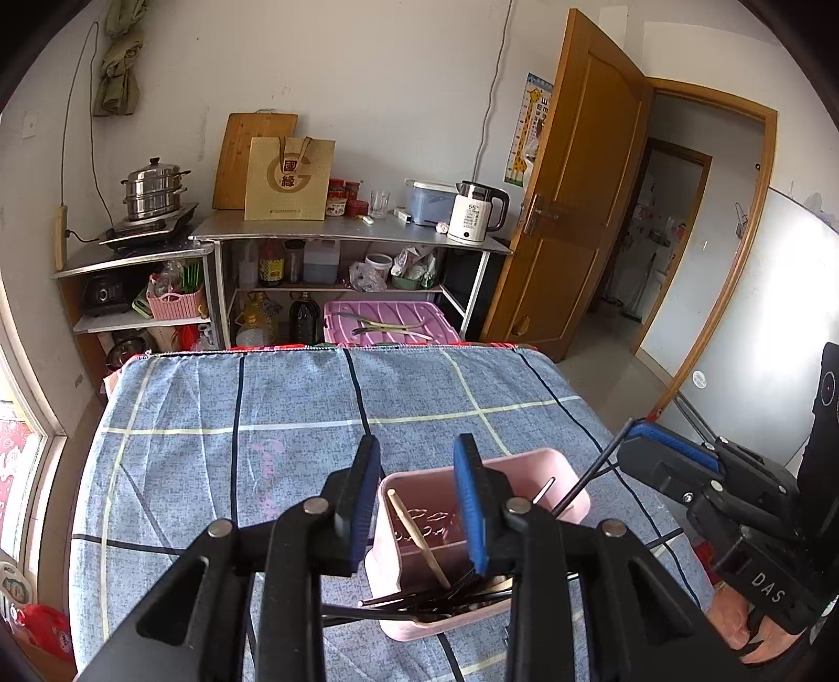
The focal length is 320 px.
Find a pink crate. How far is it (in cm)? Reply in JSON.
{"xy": [339, 328], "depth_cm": 124.8}
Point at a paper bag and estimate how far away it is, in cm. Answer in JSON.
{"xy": [289, 171], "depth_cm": 93.7}
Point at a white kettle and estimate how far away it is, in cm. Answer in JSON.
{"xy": [470, 226], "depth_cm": 111.3}
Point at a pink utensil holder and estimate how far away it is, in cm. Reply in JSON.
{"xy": [394, 564], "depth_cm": 15.4}
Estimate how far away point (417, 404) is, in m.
0.446
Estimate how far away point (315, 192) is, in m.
1.029
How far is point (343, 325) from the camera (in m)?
1.268
